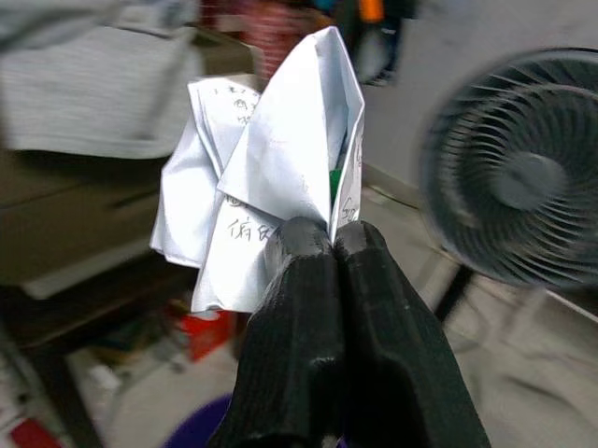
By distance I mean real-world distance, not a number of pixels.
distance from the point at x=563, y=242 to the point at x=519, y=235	4cm.
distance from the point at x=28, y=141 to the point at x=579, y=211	51cm.
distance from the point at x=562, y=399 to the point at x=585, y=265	75cm.
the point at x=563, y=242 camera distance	39cm.
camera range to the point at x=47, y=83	31cm.
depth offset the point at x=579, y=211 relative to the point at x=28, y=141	7cm.
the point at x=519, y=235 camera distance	41cm.
